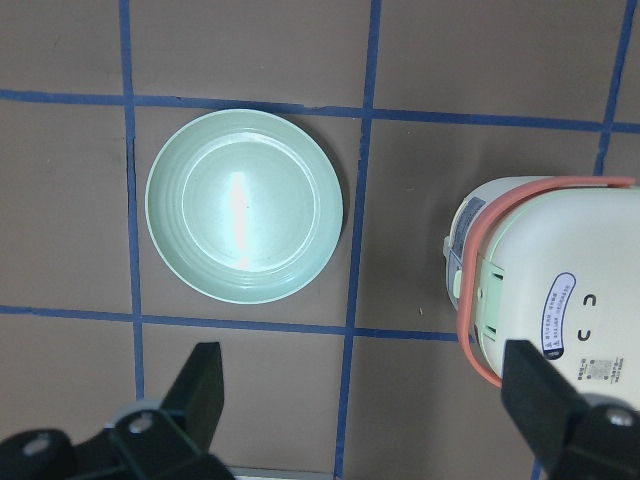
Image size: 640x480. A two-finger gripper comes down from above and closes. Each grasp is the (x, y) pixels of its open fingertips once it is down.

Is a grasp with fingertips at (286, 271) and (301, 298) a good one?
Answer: Yes

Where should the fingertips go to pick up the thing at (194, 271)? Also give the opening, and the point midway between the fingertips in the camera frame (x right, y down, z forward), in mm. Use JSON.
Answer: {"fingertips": [[249, 272], [255, 317]], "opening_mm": 51, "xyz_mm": [-78, 61, 505]}

